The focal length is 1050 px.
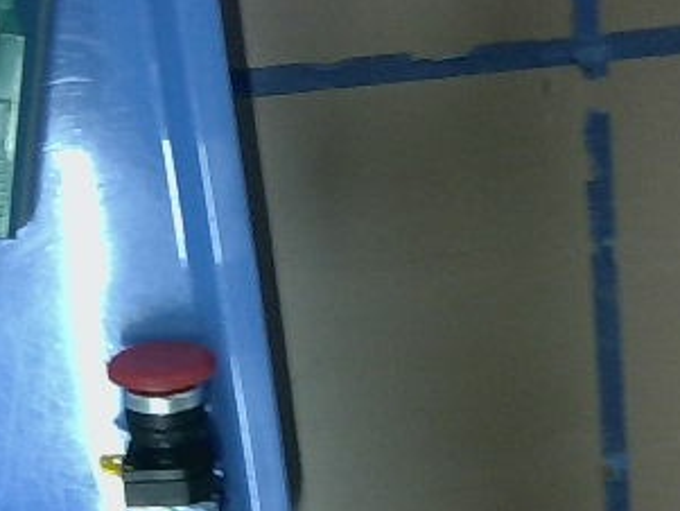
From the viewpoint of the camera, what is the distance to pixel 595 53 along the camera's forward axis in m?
0.377

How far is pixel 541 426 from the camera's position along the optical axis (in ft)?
1.310

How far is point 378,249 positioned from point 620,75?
105 millimetres

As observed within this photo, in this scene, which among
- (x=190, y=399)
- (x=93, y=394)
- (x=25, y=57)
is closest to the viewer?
(x=25, y=57)

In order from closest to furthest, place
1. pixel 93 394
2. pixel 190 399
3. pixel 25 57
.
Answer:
1. pixel 25 57
2. pixel 190 399
3. pixel 93 394

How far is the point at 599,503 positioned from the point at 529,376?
0.195ft

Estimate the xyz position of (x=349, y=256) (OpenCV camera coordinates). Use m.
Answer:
(0.003, 0.001, 0.382)

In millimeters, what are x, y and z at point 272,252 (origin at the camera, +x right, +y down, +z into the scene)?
(-25, -1, 379)

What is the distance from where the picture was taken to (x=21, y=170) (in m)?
0.346

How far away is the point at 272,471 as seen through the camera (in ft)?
1.196

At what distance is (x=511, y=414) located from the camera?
15.66 inches

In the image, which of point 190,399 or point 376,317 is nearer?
point 190,399

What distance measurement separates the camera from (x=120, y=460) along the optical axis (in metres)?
0.370

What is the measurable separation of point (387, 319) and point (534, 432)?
7.2cm

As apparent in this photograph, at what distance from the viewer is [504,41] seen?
0.373 m

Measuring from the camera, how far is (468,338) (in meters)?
0.391

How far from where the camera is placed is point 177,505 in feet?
1.185

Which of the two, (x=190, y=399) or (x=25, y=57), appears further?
(x=190, y=399)

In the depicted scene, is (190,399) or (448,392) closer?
(190,399)

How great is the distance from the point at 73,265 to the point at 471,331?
0.484 ft

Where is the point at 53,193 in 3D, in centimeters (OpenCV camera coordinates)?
(-10.1, -2.2, 36.7)

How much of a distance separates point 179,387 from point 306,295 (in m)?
0.061

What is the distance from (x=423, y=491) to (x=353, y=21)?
177mm
